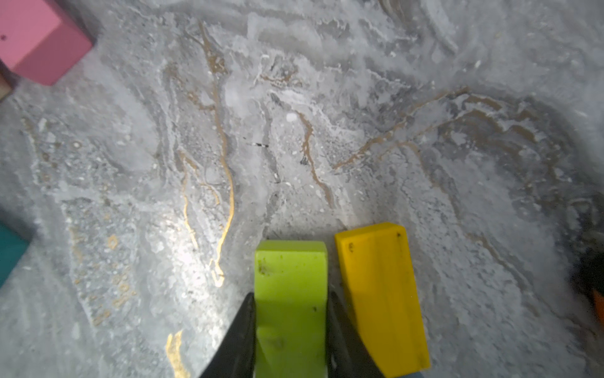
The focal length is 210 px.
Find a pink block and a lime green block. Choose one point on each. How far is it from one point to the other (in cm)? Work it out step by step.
Pink block: at (45, 43), depth ≈ 8.5 cm
Lime green block: at (290, 264), depth ≈ 8.1 cm
Offset across the image ≈ 12.9 cm
Depth offset = 8.5 − 8.1 = 0.4 cm
Straight-line distance = √(offset across the image² + depth offset²) = √(12.9² + 0.4²) = 12.9 cm
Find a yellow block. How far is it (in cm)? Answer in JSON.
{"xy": [380, 290], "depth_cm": 9.1}
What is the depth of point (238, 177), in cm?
10.1
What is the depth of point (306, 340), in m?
0.080
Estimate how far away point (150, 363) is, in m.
0.098
